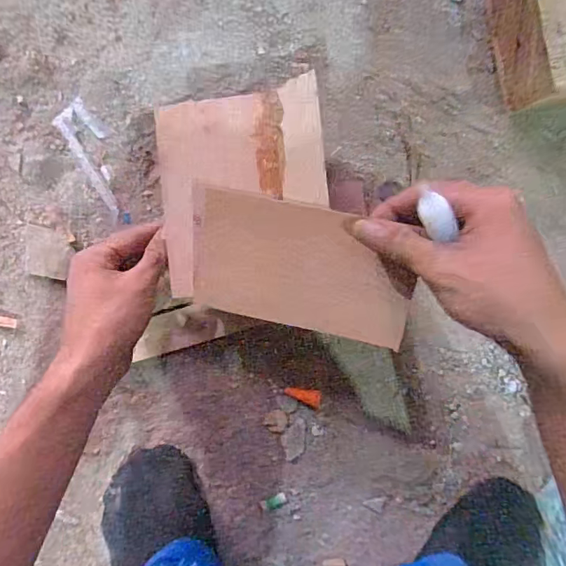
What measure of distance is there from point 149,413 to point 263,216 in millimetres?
226

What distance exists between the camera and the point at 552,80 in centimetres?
35.4

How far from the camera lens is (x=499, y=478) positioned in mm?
438

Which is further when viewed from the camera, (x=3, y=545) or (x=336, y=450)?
(x=336, y=450)

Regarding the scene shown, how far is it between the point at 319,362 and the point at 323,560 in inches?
7.42

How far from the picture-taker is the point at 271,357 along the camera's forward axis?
43.7cm

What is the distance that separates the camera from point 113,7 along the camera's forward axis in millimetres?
438

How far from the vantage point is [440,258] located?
0.909 ft

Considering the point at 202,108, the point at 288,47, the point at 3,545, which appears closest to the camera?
the point at 3,545

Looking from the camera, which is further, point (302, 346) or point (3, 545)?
point (302, 346)

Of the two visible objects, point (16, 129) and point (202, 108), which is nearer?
point (202, 108)

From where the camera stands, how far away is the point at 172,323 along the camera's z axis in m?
0.433

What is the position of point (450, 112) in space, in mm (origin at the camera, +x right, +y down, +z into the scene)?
(153, -155, 425)

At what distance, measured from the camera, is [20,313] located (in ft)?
1.450

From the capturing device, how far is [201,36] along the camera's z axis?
1.416 ft

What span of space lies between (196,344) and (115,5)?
326mm

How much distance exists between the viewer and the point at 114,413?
44.6cm

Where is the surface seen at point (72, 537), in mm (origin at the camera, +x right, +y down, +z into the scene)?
(-201, 243, 445)

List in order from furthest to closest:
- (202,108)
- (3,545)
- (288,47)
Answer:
(288,47), (202,108), (3,545)

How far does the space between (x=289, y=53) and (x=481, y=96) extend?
0.588ft

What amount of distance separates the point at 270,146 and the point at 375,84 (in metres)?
0.144

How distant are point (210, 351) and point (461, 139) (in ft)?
0.994

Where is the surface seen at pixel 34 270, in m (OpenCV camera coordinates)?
(-0.232, -0.012, 0.436)
